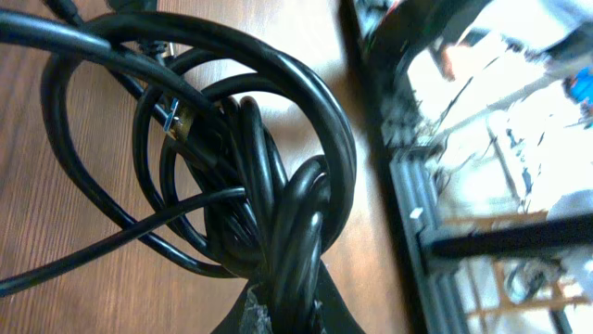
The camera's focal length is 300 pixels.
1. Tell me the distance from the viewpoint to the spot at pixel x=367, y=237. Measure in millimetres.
About 306 millimetres.
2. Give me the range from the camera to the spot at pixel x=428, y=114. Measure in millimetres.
About 384 millimetres.
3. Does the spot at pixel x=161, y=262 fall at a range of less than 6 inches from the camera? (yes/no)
No.
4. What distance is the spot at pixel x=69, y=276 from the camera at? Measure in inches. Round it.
About 7 inches.
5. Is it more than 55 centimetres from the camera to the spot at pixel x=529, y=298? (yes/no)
Yes.
